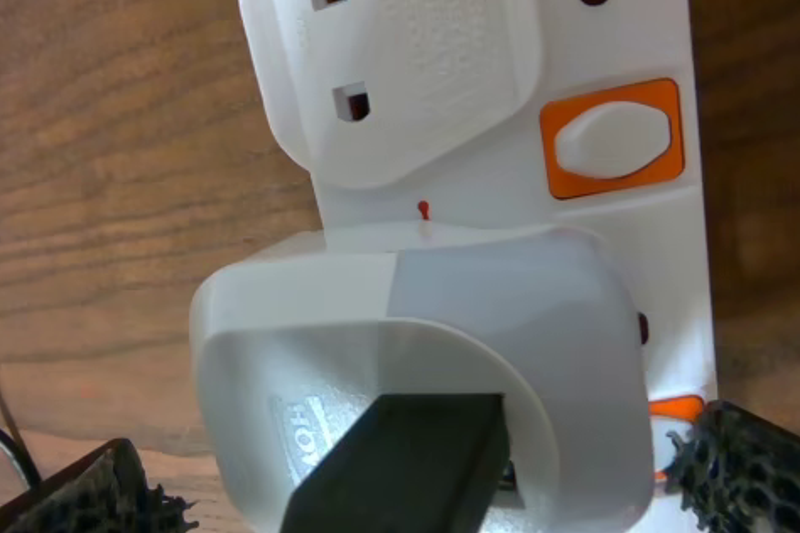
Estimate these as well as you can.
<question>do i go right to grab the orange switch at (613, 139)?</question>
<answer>yes</answer>
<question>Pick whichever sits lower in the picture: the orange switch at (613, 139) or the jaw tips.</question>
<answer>the jaw tips</answer>
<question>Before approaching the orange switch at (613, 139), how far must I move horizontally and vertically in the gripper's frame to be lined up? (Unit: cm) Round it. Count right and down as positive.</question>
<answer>[3, -5]</answer>
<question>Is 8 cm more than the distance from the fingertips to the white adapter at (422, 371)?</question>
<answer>yes</answer>
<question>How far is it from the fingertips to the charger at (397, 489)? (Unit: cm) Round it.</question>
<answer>4</answer>
